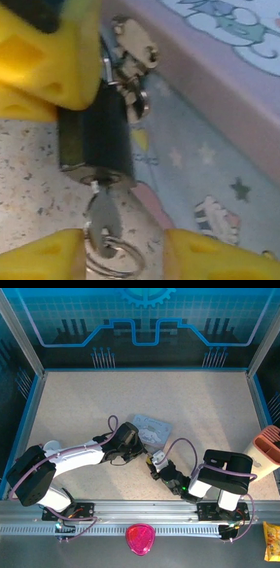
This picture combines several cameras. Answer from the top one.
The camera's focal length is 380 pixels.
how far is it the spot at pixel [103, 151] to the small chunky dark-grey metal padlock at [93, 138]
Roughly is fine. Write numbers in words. four millimetres
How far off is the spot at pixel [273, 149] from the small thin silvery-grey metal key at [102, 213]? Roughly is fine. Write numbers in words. forty-five millimetres
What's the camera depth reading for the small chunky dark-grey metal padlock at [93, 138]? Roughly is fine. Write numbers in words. ninety millimetres
